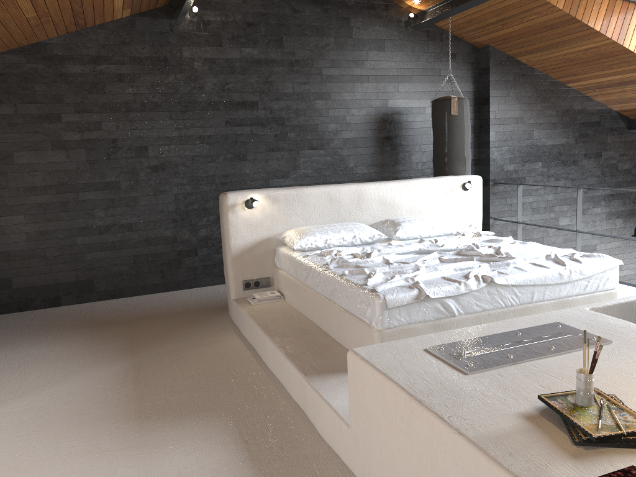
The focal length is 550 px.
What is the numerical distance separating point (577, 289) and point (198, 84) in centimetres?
419

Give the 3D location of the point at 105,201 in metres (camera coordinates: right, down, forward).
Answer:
(-2.15, -0.36, 5.59)

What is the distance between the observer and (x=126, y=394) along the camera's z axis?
339cm

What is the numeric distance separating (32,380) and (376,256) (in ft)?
8.25

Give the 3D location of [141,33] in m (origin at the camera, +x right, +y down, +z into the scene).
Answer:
(-1.77, -2.04, 5.52)

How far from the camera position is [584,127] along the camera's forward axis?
7585 mm

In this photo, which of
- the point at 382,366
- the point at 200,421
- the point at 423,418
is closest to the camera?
the point at 423,418

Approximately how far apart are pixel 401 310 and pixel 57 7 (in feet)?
11.9

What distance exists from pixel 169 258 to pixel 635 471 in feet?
16.8

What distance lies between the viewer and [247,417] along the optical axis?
119 inches

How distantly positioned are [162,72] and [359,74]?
89.1 inches

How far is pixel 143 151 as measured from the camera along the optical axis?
5671mm

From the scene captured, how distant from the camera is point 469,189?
5.43 meters

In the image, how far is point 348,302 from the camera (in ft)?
11.1

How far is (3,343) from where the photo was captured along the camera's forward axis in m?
4.49

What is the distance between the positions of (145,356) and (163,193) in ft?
7.39

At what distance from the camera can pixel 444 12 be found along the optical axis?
6.01 meters

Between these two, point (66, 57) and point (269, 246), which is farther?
point (66, 57)

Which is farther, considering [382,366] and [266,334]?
[266,334]

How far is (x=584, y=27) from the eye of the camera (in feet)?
18.8

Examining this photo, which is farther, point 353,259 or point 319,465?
point 353,259

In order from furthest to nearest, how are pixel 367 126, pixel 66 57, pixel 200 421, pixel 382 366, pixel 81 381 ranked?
pixel 367 126 > pixel 66 57 > pixel 81 381 > pixel 200 421 > pixel 382 366

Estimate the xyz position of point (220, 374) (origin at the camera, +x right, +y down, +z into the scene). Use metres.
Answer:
(-0.64, 0.90, 3.64)
